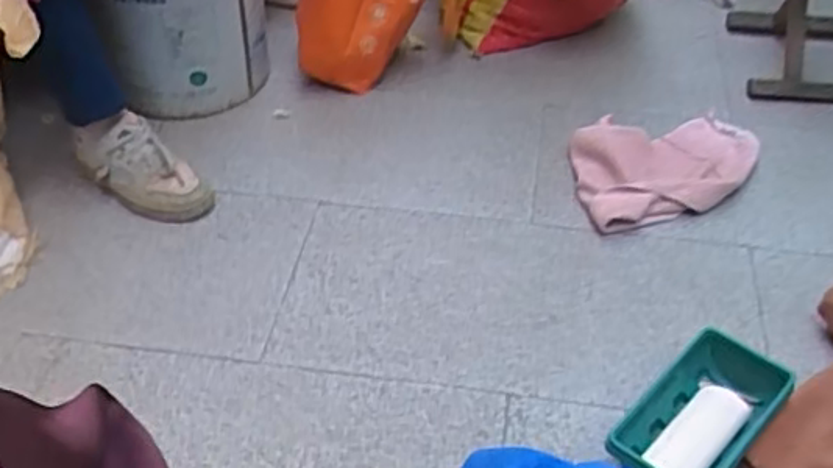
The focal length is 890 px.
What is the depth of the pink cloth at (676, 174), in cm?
132.1
